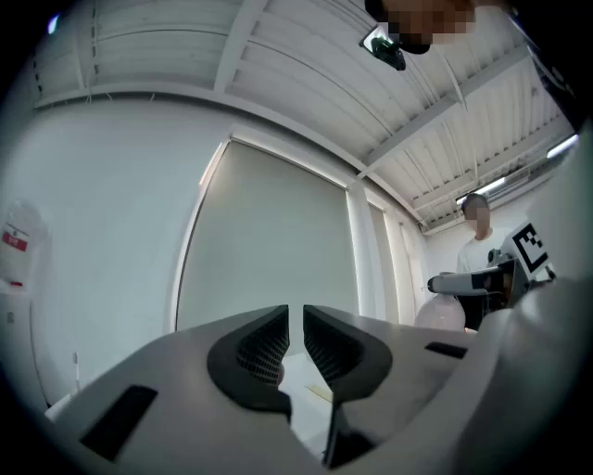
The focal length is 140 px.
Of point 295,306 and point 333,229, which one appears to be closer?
point 295,306

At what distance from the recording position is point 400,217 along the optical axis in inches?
102.31

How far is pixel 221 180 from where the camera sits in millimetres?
1065

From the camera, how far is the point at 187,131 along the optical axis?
83.6 cm

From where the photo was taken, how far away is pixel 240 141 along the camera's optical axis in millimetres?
1258

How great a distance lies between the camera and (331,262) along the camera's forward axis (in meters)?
1.392

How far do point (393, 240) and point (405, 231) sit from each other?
92.0cm

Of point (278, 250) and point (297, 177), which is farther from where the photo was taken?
point (297, 177)

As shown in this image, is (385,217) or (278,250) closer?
(278,250)

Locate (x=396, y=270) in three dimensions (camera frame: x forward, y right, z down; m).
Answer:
(2.091, 1.717, 0.581)

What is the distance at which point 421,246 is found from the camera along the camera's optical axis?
113.76 inches

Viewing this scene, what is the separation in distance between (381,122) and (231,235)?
83.98 inches

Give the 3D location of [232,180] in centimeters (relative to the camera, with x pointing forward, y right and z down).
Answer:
(111.4, -56.7, -49.6)

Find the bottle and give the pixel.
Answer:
(441,314)

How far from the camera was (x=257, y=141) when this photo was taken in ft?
4.306

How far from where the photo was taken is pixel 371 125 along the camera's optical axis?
1.370 m

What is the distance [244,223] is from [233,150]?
31.78 inches

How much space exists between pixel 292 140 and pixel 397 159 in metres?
1.675
